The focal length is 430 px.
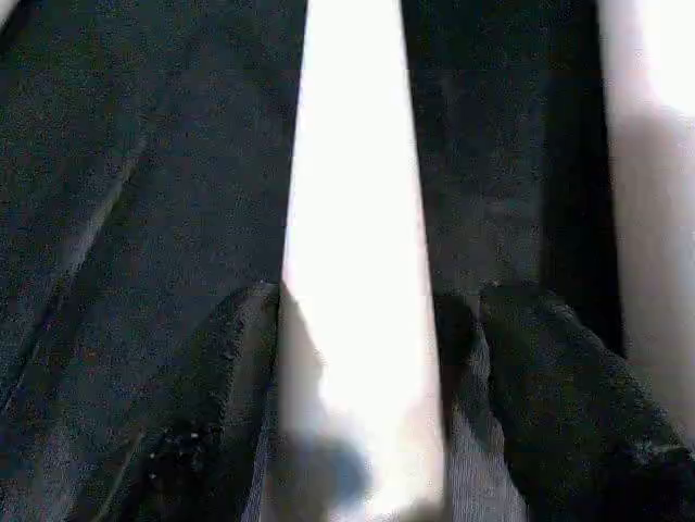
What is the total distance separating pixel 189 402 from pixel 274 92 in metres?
0.130

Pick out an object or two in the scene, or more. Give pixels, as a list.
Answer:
- loose leg (354,218)

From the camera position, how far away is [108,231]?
0.461ft

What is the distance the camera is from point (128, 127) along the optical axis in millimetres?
155

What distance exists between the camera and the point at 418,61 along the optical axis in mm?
167

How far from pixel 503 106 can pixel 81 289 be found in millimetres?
159

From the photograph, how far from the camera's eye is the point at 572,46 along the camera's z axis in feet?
0.551

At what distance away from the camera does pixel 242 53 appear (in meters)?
0.170

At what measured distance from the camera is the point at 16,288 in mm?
133

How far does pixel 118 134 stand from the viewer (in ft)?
0.506

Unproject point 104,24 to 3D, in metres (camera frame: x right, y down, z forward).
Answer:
(-0.100, -0.101, 0.175)

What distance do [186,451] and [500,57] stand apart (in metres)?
0.174

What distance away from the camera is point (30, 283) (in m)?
0.134

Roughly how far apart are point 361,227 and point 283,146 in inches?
2.43

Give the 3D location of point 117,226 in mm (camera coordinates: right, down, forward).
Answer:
(-76, -13, 141)
